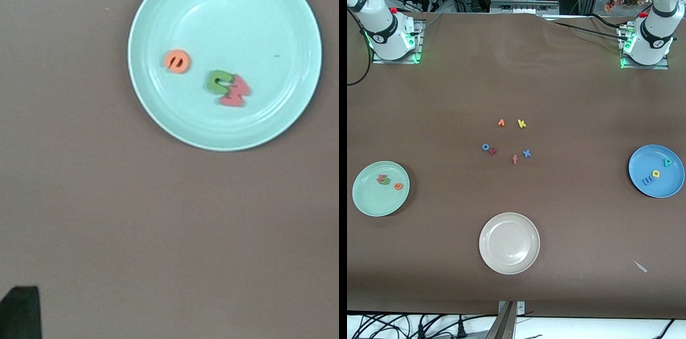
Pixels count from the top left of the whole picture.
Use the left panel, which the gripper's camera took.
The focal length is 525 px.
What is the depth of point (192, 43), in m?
0.554
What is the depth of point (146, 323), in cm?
61.9
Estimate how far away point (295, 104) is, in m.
0.552
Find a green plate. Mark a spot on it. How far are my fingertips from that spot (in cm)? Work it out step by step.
Where the fingertips would meet: pixel (198, 301), depth ≈ 16.4 cm
Green plate: pixel (230, 3), depth ≈ 54.6 cm
Ahead = object depth - fingertip depth = 54.6 - 16.4 = 38.2 cm
Right of the fingertips ≈ 0.8 cm
Down from the fingertips ≈ -17.3 cm
Total distance = √(ahead² + right² + down²) = √(38.2² + 0.8² + (-17.3)²) = 41.9 cm
